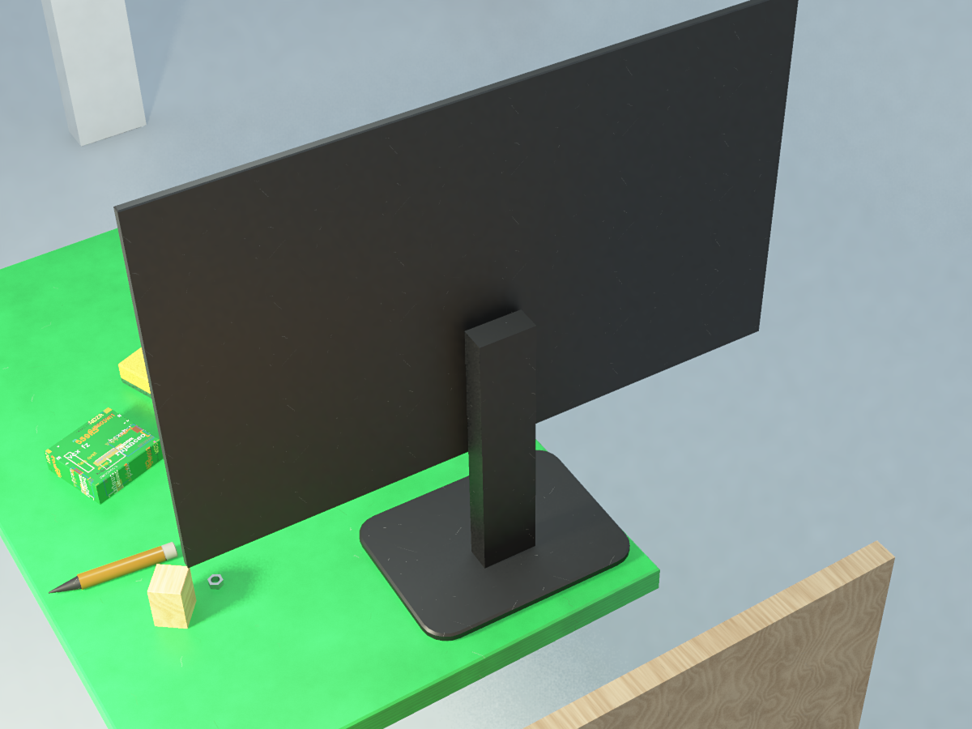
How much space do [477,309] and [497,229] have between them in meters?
0.077

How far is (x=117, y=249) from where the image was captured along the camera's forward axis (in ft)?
6.401

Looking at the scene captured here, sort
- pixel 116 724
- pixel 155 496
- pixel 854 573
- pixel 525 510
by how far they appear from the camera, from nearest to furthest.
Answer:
pixel 854 573, pixel 116 724, pixel 525 510, pixel 155 496

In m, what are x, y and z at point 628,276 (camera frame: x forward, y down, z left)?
(1.463, -0.077, -0.124)

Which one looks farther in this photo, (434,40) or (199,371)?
(434,40)

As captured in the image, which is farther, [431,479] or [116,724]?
[431,479]

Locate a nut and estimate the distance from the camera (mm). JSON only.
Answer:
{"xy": [215, 585], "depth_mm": 1550}

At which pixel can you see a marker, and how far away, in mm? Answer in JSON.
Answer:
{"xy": [119, 568], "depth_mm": 1558}

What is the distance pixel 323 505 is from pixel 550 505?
0.895 feet

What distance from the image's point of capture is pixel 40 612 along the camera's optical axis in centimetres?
233.5

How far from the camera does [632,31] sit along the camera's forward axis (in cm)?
350.8

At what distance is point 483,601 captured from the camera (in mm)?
1525

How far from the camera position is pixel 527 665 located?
2.252 meters

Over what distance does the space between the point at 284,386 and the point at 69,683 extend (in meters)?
1.079

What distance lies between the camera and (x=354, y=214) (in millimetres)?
1260

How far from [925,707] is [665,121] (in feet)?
3.692

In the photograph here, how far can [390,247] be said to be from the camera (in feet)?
4.261

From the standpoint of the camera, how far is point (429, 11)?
11.754ft

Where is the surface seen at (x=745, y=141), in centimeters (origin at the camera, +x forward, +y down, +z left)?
(144.0, -19.2, -22.3)
